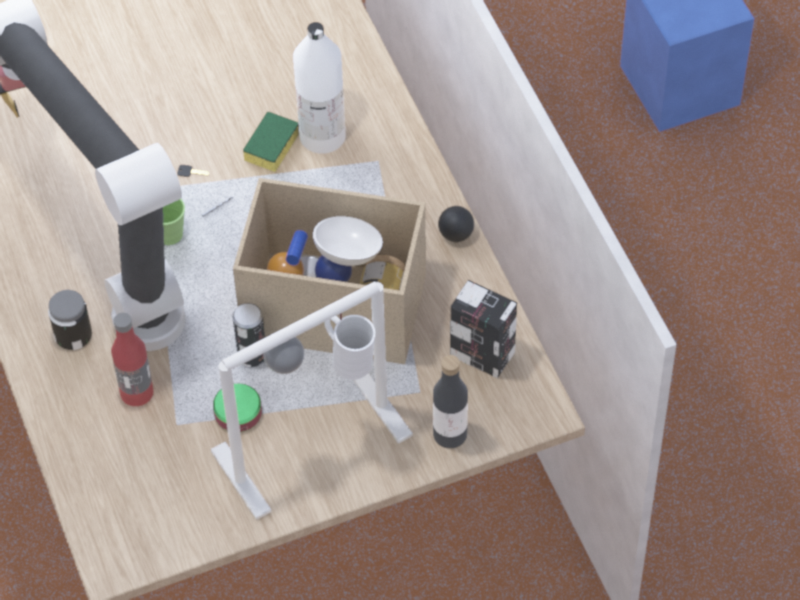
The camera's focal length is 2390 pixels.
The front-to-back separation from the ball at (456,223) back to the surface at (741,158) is 125 cm.
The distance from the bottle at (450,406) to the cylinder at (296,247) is 41 cm.
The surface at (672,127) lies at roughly 565 cm from the camera.
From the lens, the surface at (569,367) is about 467 cm away.
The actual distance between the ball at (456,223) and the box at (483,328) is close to 29 cm.
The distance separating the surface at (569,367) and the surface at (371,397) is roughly 61 cm.
